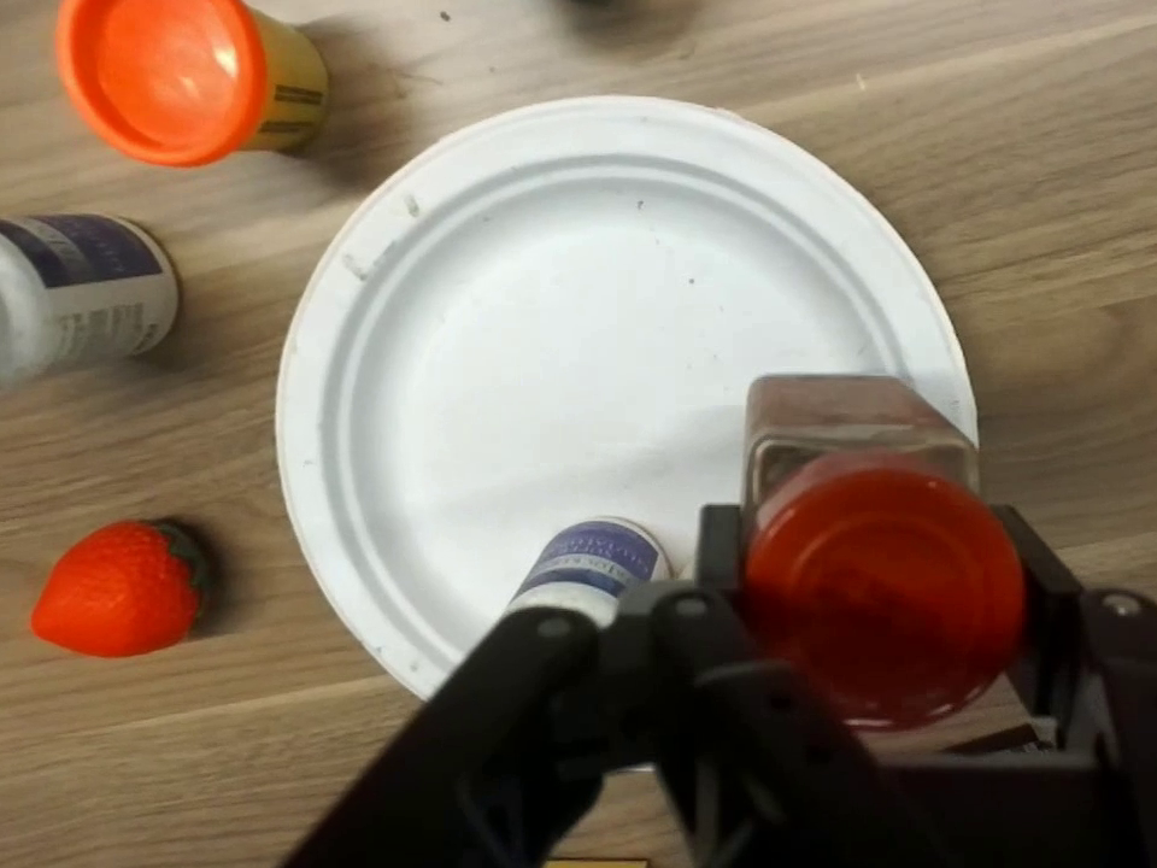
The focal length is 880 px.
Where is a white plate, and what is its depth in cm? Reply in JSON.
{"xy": [616, 257], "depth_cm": 27.5}
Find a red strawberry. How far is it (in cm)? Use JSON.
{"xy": [123, 594], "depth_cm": 27.9}
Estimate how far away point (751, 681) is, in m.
0.100
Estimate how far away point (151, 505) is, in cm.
31.2
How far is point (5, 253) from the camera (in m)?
0.230
